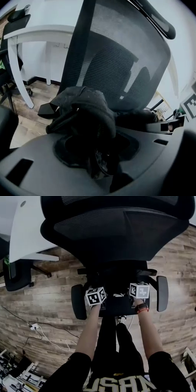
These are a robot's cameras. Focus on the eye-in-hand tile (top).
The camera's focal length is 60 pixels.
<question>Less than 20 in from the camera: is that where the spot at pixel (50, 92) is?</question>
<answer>No</answer>
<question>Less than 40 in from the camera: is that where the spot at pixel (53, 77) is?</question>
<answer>Yes</answer>
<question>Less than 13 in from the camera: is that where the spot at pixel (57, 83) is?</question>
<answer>No</answer>
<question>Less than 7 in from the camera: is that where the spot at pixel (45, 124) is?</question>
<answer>No</answer>
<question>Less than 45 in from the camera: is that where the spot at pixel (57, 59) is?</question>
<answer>Yes</answer>
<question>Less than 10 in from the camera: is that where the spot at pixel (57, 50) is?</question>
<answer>No</answer>
